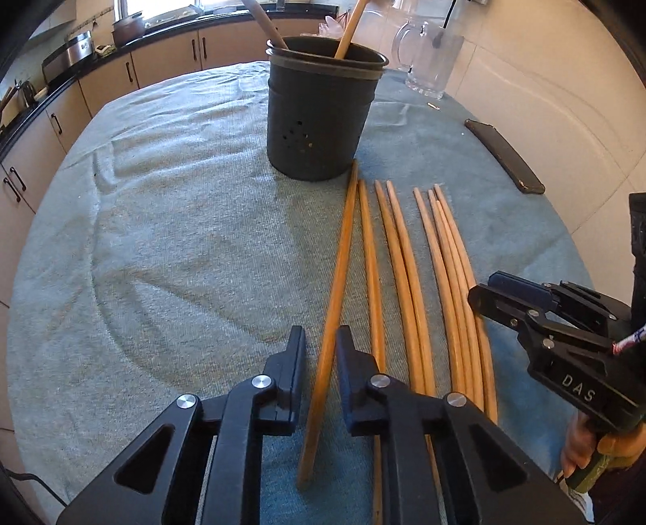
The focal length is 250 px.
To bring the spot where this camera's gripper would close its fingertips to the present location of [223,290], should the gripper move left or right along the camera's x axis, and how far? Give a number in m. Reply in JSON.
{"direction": "left", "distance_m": 0.057}

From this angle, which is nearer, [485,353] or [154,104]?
[485,353]

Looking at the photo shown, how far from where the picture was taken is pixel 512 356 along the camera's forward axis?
0.445 feet

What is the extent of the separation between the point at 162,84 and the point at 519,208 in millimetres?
591

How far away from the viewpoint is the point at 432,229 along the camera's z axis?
17.4cm

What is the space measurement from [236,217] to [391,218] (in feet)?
0.366

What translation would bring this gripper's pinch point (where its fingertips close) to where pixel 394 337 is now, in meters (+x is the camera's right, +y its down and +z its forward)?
(0.043, 0.005, 0.006)

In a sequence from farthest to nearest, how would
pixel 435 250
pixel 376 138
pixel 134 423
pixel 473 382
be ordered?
1. pixel 376 138
2. pixel 435 250
3. pixel 473 382
4. pixel 134 423

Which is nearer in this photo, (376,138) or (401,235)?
(401,235)

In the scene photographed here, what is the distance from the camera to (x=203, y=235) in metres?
0.152

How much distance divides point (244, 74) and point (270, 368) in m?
0.431

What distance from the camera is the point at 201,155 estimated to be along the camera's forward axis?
190 millimetres

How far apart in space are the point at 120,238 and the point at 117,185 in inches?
2.85

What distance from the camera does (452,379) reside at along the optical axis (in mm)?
124

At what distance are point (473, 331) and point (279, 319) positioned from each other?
0.122 m

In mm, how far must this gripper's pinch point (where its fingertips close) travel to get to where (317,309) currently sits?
15

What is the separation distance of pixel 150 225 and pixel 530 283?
0.912ft

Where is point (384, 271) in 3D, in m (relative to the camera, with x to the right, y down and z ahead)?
(0.041, 0.001, 0.157)

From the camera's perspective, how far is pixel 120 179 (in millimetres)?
168

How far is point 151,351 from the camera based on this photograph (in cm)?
11.2

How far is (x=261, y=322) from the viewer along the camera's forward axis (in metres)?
0.132

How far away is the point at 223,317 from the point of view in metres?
0.130

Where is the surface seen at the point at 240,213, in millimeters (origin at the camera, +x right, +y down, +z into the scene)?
(-56, -39, 164)

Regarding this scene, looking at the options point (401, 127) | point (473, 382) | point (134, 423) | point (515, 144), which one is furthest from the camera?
point (515, 144)

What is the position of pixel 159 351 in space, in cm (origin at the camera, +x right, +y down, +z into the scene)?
(-9.1, 4.6, 11.4)

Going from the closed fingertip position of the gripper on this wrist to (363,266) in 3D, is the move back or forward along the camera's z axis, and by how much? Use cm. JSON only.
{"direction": "forward", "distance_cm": 2.6}

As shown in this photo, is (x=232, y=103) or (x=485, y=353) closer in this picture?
(x=485, y=353)
